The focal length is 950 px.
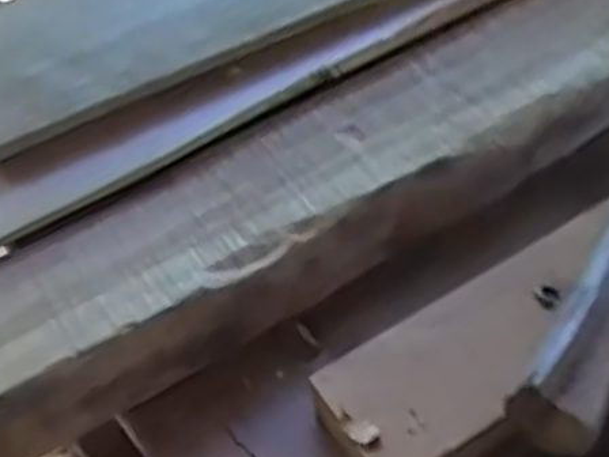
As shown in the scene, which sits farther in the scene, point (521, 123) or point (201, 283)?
point (521, 123)

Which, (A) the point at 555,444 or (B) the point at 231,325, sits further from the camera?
(B) the point at 231,325

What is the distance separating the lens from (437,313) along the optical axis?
0.39 meters

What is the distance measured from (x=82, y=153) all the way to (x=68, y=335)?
0.10 m

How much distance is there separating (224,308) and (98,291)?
0.174 feet

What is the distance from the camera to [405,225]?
0.44 meters

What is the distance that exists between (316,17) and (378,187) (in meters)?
0.11

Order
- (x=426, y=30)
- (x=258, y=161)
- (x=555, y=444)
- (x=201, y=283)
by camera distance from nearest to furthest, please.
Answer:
(x=555, y=444)
(x=201, y=283)
(x=258, y=161)
(x=426, y=30)

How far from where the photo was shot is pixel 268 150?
449mm

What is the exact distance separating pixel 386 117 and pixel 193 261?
12.2 centimetres

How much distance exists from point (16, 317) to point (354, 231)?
146mm

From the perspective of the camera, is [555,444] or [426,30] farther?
[426,30]

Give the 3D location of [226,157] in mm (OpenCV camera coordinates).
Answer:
(-37, -34, 447)

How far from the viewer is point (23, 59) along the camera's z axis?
464mm

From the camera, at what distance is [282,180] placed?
0.43 m

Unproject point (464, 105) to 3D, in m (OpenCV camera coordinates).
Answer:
(0.079, -0.061, 0.465)

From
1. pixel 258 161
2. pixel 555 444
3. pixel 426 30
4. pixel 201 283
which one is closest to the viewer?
pixel 555 444

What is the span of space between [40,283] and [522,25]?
27.9 cm

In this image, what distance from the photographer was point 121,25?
469mm

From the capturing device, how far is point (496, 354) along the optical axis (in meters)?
0.37

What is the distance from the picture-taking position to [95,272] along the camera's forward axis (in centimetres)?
40.6

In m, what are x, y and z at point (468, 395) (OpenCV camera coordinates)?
(0.063, 0.064, 0.365)

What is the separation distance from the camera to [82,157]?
17.48 inches
